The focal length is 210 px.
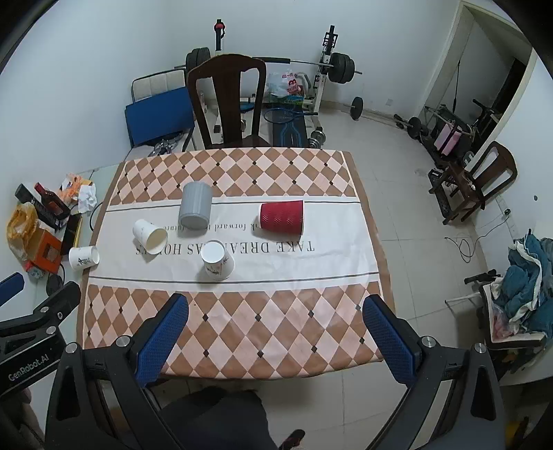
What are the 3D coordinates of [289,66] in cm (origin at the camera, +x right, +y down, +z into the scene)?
(14.7, -169.2, 165.0)

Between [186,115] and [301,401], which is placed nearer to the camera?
[301,401]

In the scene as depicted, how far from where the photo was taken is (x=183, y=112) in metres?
1.08

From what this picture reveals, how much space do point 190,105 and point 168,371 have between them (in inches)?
53.28

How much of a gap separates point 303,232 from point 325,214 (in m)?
0.09

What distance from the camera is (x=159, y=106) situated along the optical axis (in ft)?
3.30

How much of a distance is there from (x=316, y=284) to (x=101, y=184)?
0.83 metres

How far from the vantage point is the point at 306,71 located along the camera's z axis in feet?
5.84

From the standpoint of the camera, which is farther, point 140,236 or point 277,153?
point 277,153

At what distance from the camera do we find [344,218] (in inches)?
22.96

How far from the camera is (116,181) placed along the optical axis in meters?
0.60

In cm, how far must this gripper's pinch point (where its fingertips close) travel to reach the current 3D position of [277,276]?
37.1

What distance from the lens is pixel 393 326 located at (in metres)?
0.08

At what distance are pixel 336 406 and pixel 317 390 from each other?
0.17m

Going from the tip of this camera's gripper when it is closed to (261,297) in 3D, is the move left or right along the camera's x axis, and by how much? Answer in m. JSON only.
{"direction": "left", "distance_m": 0.032}

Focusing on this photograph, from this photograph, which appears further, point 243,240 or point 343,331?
point 243,240

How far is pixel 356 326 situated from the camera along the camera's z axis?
446 millimetres

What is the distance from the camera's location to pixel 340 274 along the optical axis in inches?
19.91

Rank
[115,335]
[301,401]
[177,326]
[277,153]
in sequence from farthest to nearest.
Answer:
[301,401], [277,153], [115,335], [177,326]

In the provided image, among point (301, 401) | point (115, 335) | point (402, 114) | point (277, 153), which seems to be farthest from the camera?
point (402, 114)

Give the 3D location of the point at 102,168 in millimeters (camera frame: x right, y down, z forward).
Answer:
(-713, -275, 632)

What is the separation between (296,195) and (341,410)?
3.796 ft

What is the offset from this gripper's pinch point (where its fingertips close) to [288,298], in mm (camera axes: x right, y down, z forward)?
(30, 109, 342)

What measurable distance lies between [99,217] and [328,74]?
2107 mm

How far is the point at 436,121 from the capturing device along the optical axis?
208.7cm

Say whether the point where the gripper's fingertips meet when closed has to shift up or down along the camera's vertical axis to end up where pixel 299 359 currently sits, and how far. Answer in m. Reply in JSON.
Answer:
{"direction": "down", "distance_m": 0.235}

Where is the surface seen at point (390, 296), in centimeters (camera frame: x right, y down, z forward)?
(30.2, 16.0, 48.3)
